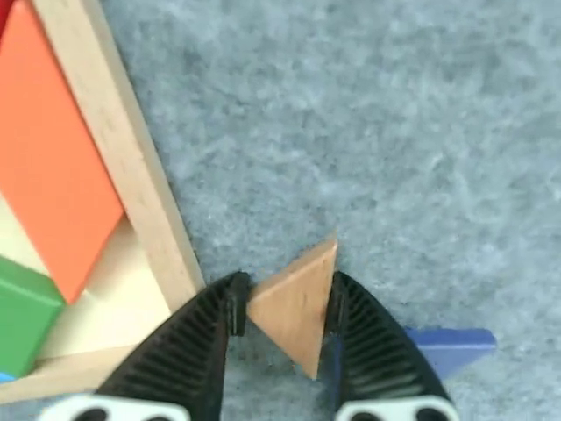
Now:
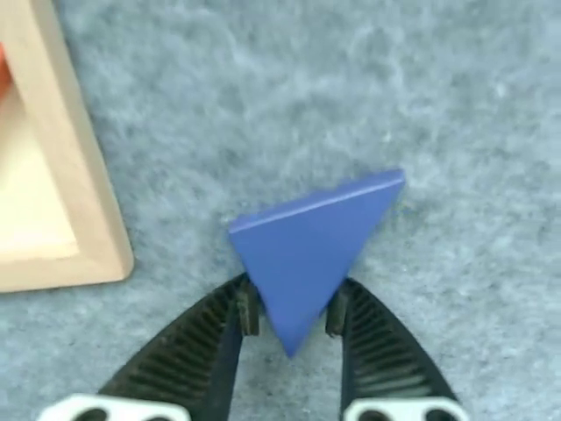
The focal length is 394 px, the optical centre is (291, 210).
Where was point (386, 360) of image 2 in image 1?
on the gripper
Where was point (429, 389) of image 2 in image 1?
on the gripper
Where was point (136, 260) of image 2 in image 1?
hidden
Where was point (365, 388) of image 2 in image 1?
on the gripper
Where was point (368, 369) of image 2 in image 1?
on the gripper
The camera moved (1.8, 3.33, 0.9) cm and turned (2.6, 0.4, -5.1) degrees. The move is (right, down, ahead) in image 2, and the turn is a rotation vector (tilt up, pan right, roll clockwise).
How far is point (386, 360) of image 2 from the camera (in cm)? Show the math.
Match in image 1: it moves with the camera, so can't triangulate
Estimated depth ≈ 9.0 cm
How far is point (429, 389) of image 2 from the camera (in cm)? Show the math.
Match in image 1: it moves with the camera, so can't triangulate
Estimated depth ≈ 8.2 cm
